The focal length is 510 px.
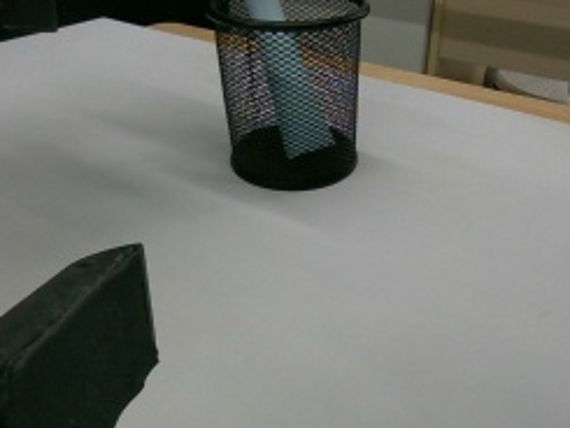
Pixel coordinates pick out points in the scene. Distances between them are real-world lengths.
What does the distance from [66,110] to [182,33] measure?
30.0 cm

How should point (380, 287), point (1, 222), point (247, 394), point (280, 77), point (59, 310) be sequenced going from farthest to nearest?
1. point (1, 222)
2. point (280, 77)
3. point (380, 287)
4. point (247, 394)
5. point (59, 310)

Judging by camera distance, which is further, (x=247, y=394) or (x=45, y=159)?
(x=45, y=159)

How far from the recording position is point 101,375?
0.077 meters

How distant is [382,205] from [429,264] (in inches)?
2.21

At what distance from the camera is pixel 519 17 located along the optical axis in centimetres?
129.2

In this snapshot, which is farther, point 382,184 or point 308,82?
point 382,184

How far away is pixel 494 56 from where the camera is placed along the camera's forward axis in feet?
4.559

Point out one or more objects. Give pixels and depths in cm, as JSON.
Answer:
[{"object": "brush handle", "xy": [298, 101], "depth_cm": 27.7}, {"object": "cup", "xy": [250, 80], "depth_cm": 27.5}]

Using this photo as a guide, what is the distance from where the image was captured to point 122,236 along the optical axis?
27.5cm

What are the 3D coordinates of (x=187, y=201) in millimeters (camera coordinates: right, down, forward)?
(-55, -7, 301)

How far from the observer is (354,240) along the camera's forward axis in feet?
0.858

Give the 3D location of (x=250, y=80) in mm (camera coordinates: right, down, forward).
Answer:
(-18, -71, 275)

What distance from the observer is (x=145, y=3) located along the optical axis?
3.747 feet

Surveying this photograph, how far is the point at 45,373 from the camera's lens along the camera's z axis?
0.065 metres

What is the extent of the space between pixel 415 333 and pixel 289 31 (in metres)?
0.156

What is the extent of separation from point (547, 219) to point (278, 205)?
15.3 cm

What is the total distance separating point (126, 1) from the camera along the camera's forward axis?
110.0 centimetres
